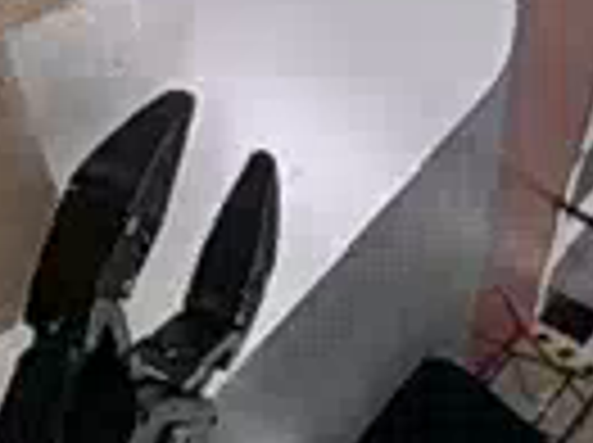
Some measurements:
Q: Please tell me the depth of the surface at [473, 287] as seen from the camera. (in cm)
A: around 477.3 cm
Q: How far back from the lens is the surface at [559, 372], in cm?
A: around 583.5 cm
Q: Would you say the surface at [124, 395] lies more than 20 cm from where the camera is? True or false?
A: true
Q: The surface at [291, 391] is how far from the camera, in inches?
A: around 141.6 in
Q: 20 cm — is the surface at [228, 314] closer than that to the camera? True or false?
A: false
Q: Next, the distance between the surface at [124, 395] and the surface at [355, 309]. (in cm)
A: around 329.8 cm
